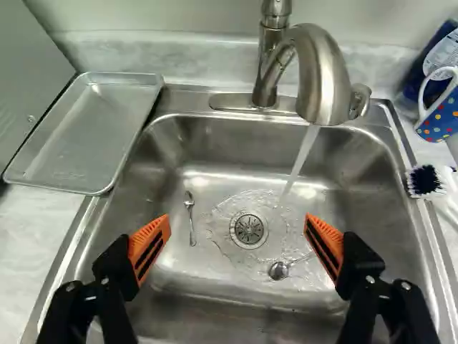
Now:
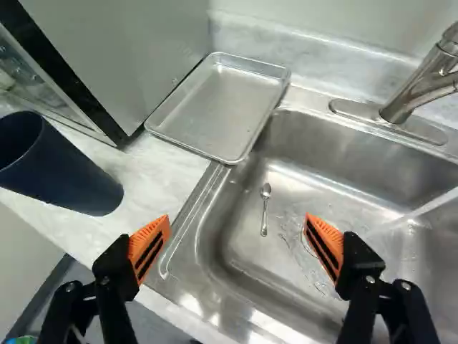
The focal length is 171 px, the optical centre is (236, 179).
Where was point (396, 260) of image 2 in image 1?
hidden
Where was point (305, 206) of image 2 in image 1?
[229, 202]
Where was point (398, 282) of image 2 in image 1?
on the gripper
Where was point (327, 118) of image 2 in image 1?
[208, 116]
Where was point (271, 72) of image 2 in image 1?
[145, 80]
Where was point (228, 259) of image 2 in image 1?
[155, 284]
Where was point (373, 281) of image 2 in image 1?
on the gripper
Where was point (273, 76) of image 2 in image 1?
[148, 84]
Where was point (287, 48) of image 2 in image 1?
[151, 54]
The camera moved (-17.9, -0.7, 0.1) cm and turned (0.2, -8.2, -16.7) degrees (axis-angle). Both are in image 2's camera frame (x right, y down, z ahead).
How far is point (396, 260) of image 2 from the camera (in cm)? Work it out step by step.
Same point in image 1: hidden, so can't triangulate
Depth ≈ 44.5 cm
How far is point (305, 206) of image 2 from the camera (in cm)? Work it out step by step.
Same point in image 1: (229, 202)
Lens distortion: small
Without the rotation = (229, 202) rotated by (-0.2, 8.2, 16.7) degrees = (247, 203)
Disparity in x = 247 - 305 = -58 px
Pixels from centre = 247 - 236 = 11 px
Depth = (focal length · move right - pixels from centre · move ahead) / disparity = (171 · (-17.9) - 11 · 0.1) / (-58) = (-3060.9 - 1.1) / (-58) = -3062 / (-58) = 52.8 cm
